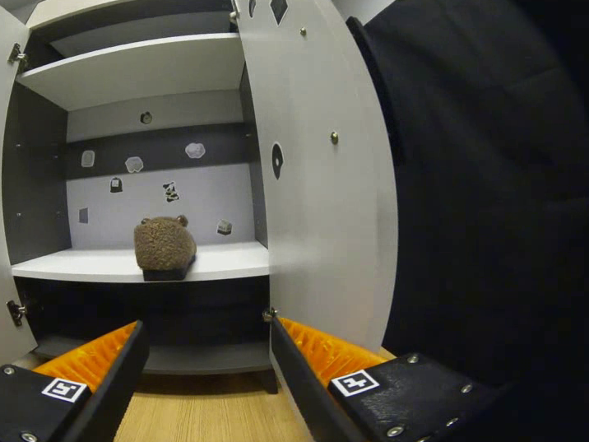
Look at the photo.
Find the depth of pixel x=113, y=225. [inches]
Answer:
Roughly 21.5 inches from the viewpoint.
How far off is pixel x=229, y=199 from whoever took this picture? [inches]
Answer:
It's roughly 25.2 inches from the lens.
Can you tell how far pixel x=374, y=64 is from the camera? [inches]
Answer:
Looks like 35.9 inches.
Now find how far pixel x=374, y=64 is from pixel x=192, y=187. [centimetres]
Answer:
96.9 centimetres
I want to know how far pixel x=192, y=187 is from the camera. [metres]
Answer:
Looks like 0.606 metres.
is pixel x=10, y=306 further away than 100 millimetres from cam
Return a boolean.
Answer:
True
